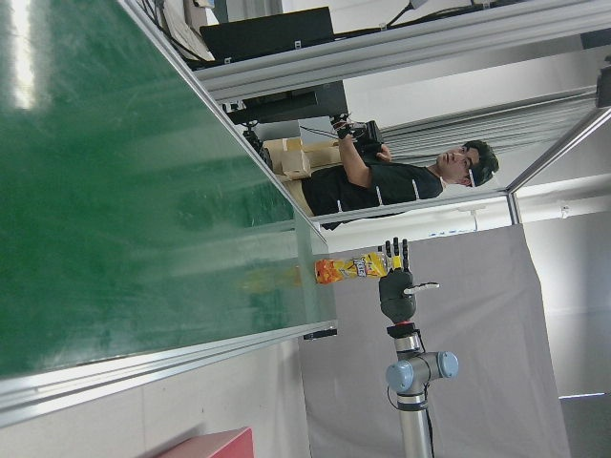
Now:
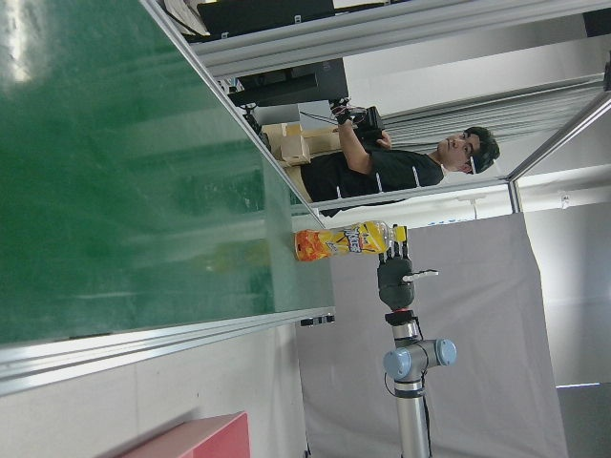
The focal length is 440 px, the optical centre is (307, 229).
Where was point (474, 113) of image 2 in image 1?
[472, 125]
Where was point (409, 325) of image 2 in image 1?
[410, 338]
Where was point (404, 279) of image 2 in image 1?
[405, 291]
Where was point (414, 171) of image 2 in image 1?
[414, 184]
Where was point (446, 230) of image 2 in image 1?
[446, 242]
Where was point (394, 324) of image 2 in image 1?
[396, 337]
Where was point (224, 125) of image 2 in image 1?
[225, 145]
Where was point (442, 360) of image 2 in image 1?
[444, 372]
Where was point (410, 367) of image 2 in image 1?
[412, 380]
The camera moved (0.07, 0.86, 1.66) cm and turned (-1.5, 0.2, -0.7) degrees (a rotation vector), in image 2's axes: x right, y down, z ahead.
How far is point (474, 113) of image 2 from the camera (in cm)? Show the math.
Same point in image 1: (472, 125)
Lens distortion: small
Corrected for the turn = (472, 125) rotated by (1.5, -0.2, 0.7) degrees = (473, 115)
Shift in y = 115 - 113 = 2 px, too small to triangulate
Estimated depth ~ 270.3 cm
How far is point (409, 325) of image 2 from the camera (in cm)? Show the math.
Same point in image 1: (410, 338)
Lens distortion: small
Corrected for the turn = (410, 338) rotated by (1.5, -0.2, 0.7) degrees = (406, 327)
Shift in x = 406 - 409 = -3 px, too small to triangulate
Estimated depth ~ 131.6 cm
